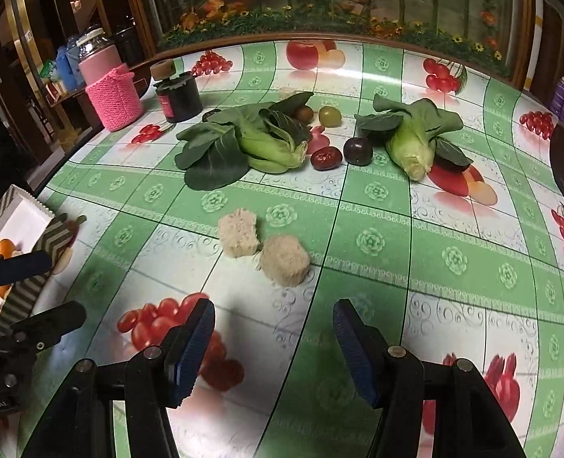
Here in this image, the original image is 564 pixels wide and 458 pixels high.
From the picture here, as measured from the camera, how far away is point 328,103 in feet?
0.980

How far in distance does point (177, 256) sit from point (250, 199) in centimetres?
7.2

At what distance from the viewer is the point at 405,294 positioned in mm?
139

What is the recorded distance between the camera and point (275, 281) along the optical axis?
0.151 m

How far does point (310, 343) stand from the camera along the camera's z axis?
5.00 inches

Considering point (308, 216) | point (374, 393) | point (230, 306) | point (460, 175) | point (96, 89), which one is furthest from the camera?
point (96, 89)

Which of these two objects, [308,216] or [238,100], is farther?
[238,100]

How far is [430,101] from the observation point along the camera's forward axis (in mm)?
207

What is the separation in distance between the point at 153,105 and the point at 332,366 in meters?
0.472

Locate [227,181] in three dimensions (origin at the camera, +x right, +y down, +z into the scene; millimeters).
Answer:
(-47, -41, 209)

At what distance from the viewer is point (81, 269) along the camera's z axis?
16.7 centimetres

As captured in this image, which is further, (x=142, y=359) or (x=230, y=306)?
(x=230, y=306)

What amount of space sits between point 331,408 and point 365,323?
2.07 inches

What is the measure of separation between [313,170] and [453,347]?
0.178 metres

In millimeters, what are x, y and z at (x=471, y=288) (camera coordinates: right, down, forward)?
(136, 40, 135)

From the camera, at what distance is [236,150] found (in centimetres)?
19.4

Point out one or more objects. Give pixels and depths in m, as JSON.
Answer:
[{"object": "green round fruit", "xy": [329, 117], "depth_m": 0.248}, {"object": "red date", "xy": [325, 159], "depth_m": 0.204}, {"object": "dark plum", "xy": [358, 151], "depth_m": 0.204}, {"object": "leafy greens", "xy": [242, 143], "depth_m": 0.197}]

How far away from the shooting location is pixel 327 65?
31.2 cm
